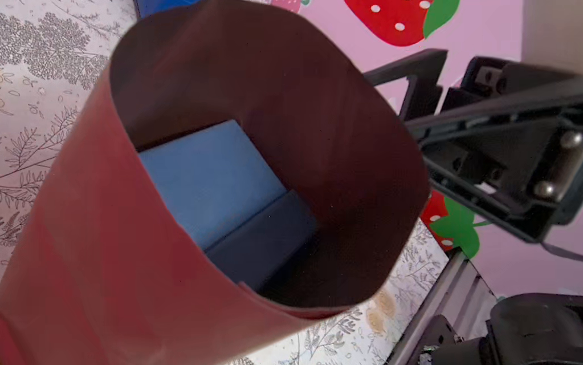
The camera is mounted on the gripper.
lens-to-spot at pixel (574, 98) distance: 7.7 inches.
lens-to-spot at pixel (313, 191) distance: 8.6 inches.
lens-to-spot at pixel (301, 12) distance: 31.4 inches.
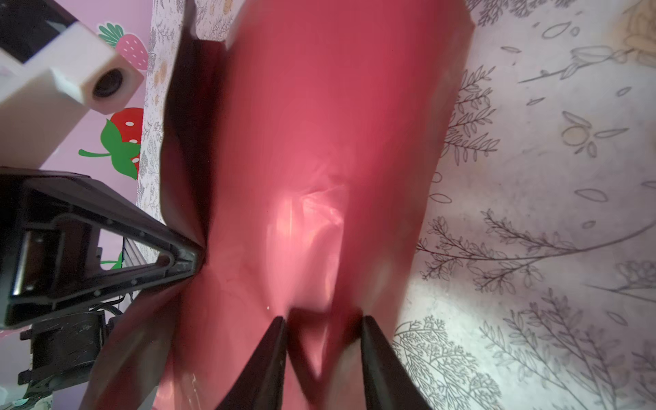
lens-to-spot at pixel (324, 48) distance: 3.0 inches.
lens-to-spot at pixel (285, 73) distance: 3.2 inches.
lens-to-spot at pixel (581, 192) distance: 3.7 inches.
